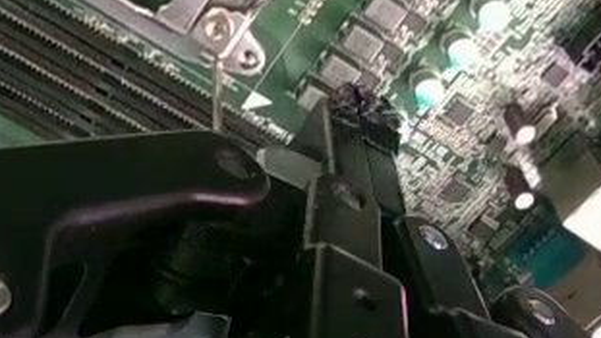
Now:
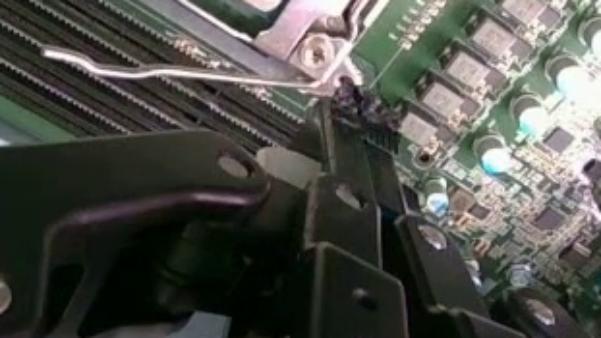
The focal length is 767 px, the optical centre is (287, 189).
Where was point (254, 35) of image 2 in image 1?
[155, 10]
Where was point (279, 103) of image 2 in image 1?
[187, 77]
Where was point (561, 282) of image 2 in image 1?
[472, 255]
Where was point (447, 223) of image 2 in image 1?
hidden
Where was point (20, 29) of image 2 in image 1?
out of view
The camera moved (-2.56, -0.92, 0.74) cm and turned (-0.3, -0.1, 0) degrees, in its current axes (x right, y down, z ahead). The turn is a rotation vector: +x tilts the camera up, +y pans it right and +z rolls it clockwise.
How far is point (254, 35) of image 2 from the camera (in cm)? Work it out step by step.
In image 1: (155, 10)
Lens distortion: small
With the camera's turn undone = (155, 10) rotated by (0.3, 0.1, 0) degrees = (156, 6)
Shift in x = 156 − 254 = -98 px
Pixels from centre = 156 − 287 = -131 px
Depth = (focal length × move right − pixels from centre × move ahead) ÷ shift = (767 × (-2.56) − (-131) × 0.74) ÷ (-98) = (-1963.52 − (-96.94)) ÷ (-98) = -1866.58 ÷ (-98) = 19.0 cm
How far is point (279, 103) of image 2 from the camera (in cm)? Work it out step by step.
In image 1: (187, 77)
Lens distortion: small
With the camera's turn undone = (187, 77) rotated by (0.3, 0.1, 0) degrees = (188, 73)
Shift in x = 188 − 279 = -91 px
Pixels from centre = 188 − 287 = -99 px
Depth = (focal length × move right − pixels from centre × move ahead) ÷ shift = (767 × (-2.56) − (-99) × 0.74) ÷ (-91) = (-1963.52 − (-73.26)) ÷ (-91) = -1890.26 ÷ (-91) = 20.8 cm
